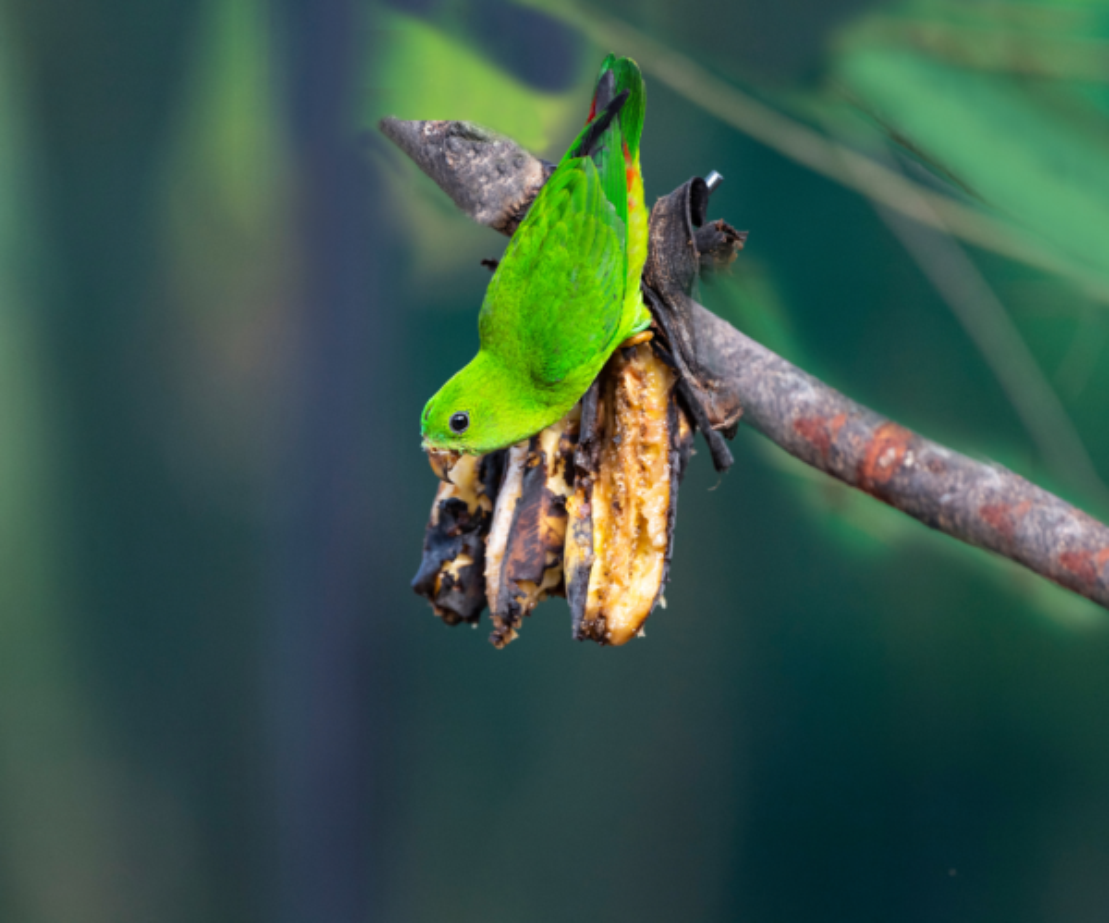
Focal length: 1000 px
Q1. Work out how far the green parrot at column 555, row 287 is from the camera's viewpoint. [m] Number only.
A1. 0.279

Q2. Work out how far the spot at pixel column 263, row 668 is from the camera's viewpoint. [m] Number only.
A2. 0.334

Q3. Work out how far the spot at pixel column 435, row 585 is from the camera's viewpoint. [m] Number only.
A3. 0.311

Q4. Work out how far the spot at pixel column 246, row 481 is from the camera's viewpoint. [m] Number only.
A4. 0.318

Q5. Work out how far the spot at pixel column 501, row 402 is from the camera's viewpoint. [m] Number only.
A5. 0.284

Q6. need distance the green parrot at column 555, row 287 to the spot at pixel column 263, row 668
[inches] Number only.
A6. 6.4

